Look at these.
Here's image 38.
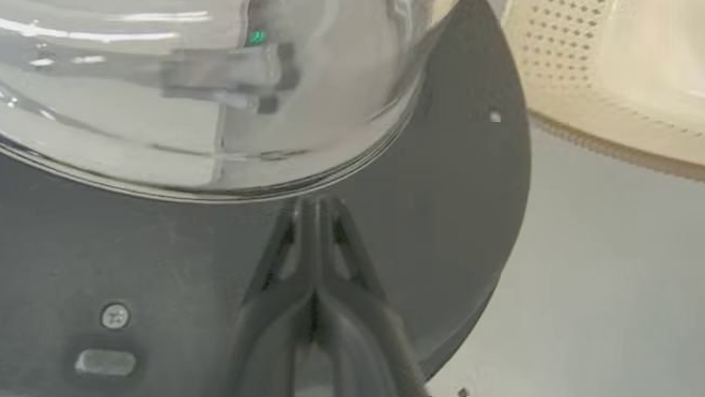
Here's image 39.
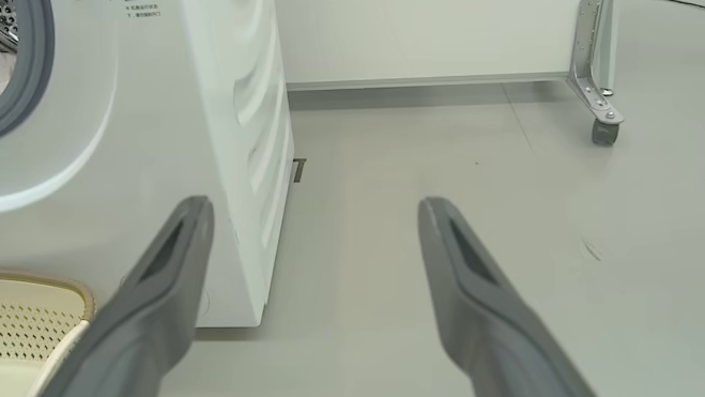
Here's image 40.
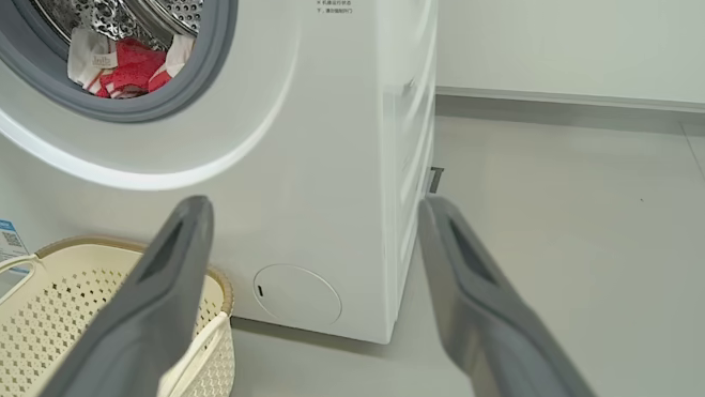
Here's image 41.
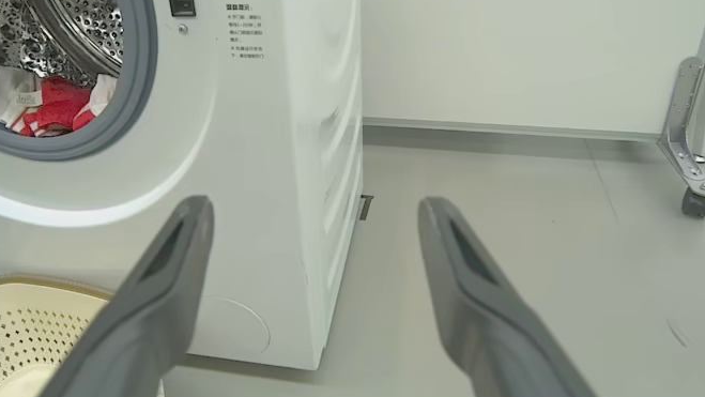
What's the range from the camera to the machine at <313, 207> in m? About 0.526 metres.
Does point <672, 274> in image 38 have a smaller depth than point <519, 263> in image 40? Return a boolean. True
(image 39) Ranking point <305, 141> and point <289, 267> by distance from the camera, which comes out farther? Point <305, 141>.
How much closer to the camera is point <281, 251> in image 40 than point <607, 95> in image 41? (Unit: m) 0.418 metres.
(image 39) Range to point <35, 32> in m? About 0.408 metres.
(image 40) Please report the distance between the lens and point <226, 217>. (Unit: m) About 0.532 metres.
